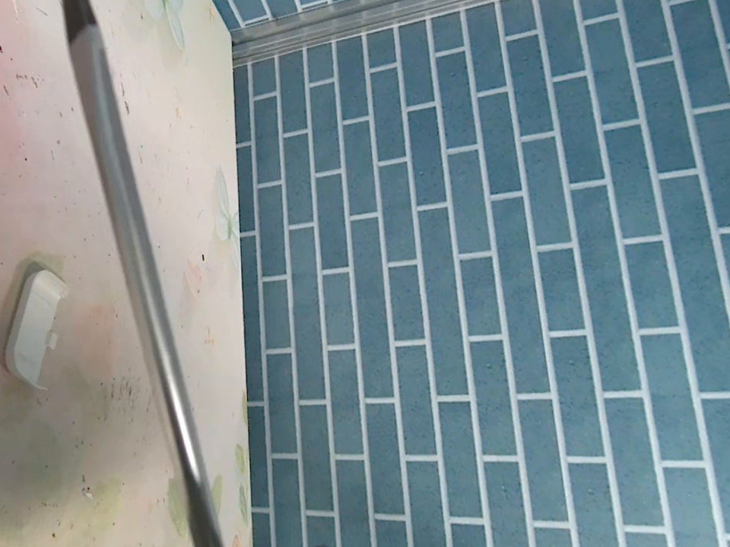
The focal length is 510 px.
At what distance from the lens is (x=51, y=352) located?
0.25 m

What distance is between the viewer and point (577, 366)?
637mm

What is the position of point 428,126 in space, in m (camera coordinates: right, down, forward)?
(0.070, -0.173, 0.698)

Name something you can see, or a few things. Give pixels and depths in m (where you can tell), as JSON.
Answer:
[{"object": "steel shaft", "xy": [141, 269]}, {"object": "small white battery cover", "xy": [33, 333], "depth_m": 0.231}]

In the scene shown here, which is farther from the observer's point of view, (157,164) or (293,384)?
(293,384)

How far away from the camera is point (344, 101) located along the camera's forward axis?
716 millimetres

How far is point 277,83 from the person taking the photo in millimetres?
731

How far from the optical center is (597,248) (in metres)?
0.66

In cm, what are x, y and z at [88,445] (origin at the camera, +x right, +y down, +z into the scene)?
(-16.3, 9.7, 27.3)

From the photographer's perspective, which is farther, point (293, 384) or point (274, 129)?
point (274, 129)

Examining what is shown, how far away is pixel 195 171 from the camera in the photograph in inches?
19.21

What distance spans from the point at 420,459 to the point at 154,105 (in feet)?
1.54

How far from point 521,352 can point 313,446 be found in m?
0.26

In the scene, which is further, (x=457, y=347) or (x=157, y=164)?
(x=457, y=347)

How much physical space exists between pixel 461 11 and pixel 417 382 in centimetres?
44.7

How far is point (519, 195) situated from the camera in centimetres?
67.3

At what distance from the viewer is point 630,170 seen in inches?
26.27

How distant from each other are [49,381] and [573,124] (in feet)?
2.06
